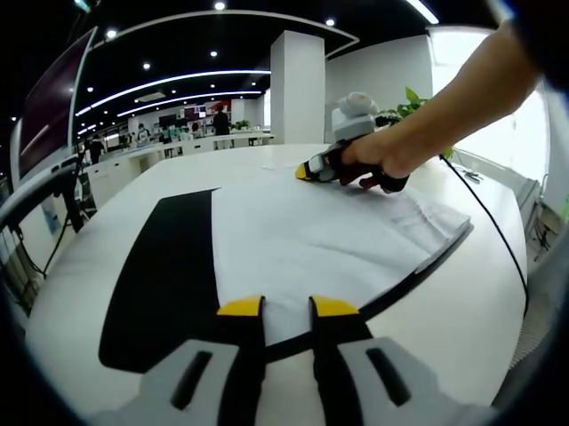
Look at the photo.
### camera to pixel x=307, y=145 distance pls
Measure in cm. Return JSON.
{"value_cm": 102.6}

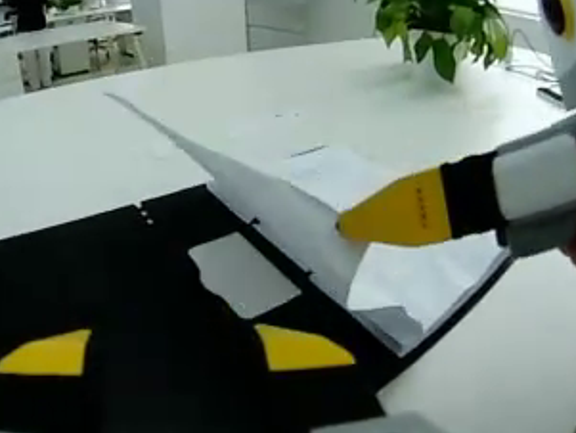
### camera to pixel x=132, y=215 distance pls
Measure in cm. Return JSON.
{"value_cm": 41.5}

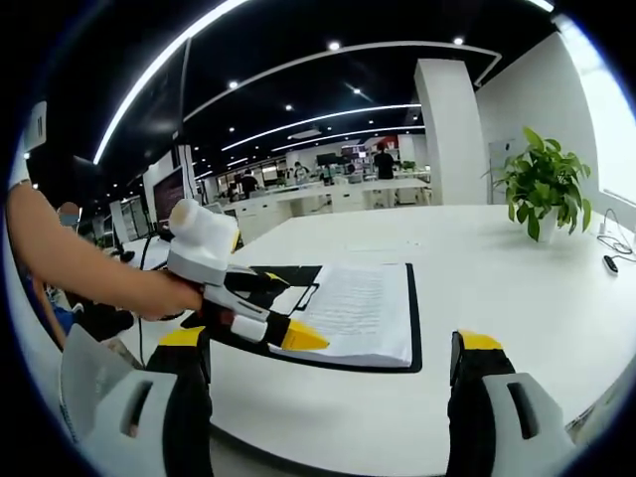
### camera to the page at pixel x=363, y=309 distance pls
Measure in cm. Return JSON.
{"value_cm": 34.8}

